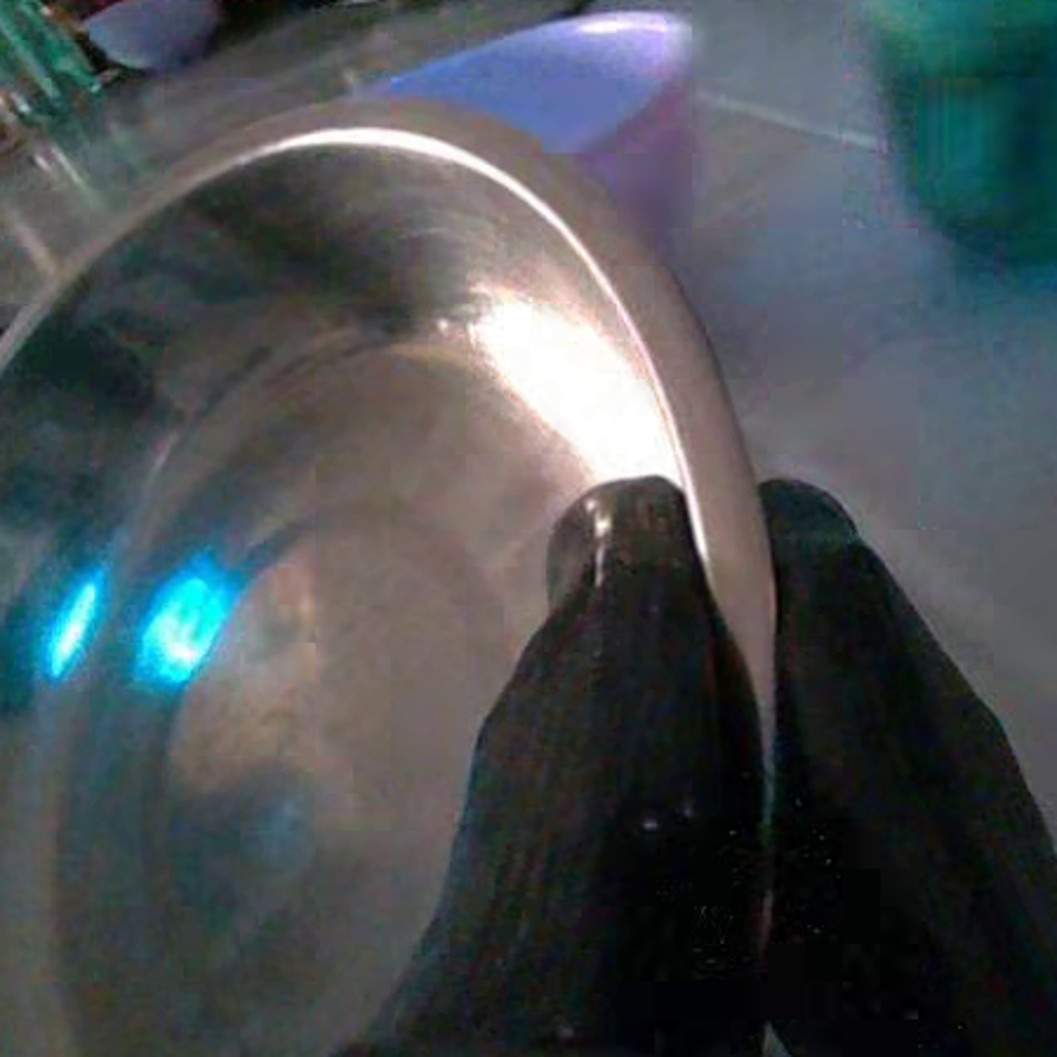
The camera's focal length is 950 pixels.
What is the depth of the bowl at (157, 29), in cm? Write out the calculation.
Real span ~ 11.9 cm
Edge pixels: (106, 55), (216, 0)
Span in pixels = sqrt((216 - 106)**2 + (55 - 0)**2) = 123 px
Distance from the camera = focal length * real span / span in pixels = 950 * 11.9 / 123 = 91.9 cm
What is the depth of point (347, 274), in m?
0.142
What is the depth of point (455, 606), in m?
0.129
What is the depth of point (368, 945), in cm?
11.8
